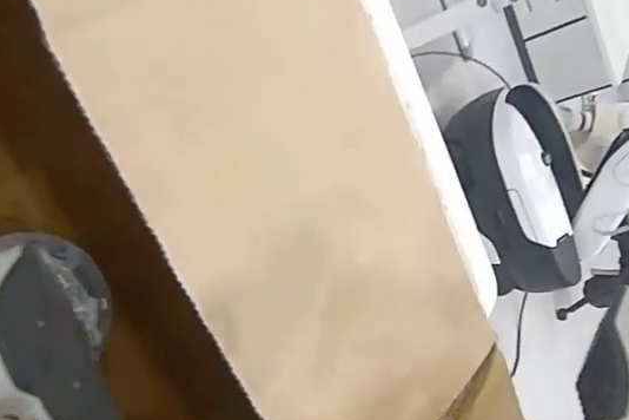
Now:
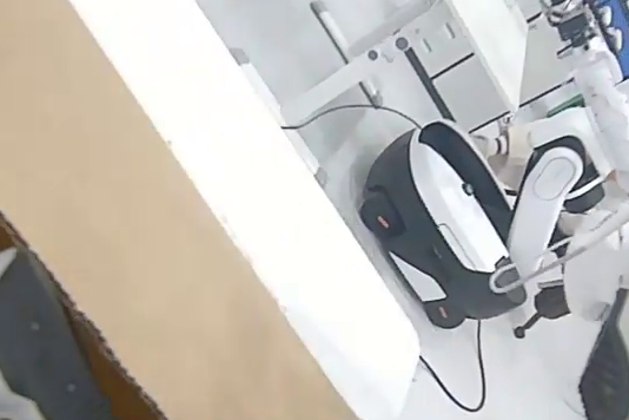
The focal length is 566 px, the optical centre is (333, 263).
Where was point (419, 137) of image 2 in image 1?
[507, 97]
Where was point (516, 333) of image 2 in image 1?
[558, 314]
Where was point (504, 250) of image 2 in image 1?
[569, 228]
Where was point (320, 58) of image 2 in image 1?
out of view
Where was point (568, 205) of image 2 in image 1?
out of view
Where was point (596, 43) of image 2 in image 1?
out of view
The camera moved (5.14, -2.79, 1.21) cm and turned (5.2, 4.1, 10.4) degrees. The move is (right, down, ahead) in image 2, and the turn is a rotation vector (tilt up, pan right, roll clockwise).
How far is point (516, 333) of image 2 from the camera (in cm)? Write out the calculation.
In image 1: (558, 314)
Lens distortion: small
Without the rotation = (558, 314) rotated by (-5.2, -4.1, -10.4) degrees = (524, 327)
Shift in x = 524 - 516 = 8 px, too small to triangulate
Estimated depth ≈ 275.4 cm
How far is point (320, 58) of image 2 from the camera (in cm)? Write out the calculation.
In image 1: out of view, so can't triangulate
Estimated depth ≈ 215.1 cm
